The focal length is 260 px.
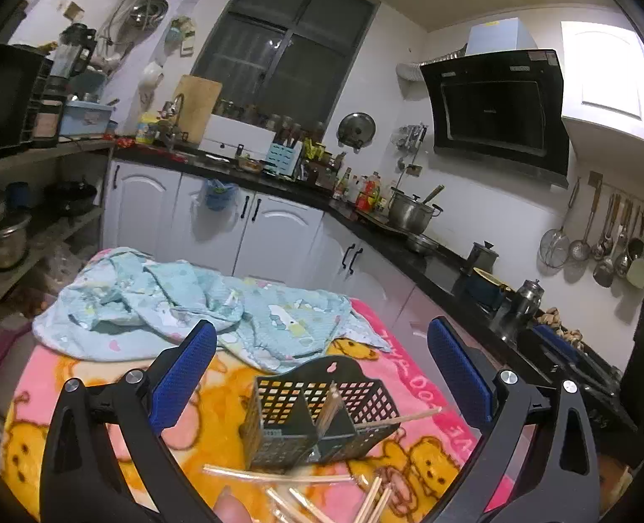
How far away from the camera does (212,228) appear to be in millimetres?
1287

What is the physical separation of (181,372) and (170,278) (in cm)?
46.3

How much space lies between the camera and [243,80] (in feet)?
5.035

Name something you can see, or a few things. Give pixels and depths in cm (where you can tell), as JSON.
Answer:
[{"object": "pink cartoon blanket", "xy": [179, 428]}, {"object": "crumpled light blue cloth", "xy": [172, 301], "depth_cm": 42.4}, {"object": "dark perforated utensil caddy", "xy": [318, 418]}]

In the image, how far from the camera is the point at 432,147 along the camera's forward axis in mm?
1511

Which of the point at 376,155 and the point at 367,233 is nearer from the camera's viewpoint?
the point at 367,233

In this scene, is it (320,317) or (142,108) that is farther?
(142,108)

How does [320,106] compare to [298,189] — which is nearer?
[298,189]

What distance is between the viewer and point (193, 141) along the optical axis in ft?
4.833

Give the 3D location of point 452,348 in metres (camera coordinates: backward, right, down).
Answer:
(-0.087, 0.051, 0.034)

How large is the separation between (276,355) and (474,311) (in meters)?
0.496

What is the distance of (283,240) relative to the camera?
4.779 ft

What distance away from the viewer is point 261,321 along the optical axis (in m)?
0.485

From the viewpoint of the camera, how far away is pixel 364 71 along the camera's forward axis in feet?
5.378

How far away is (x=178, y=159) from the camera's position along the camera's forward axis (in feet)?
3.560

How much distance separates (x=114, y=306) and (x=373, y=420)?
17.90 inches

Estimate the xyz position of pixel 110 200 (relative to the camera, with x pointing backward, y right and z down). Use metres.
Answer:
(-0.999, -1.123, -0.312)

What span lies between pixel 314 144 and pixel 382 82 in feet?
2.755
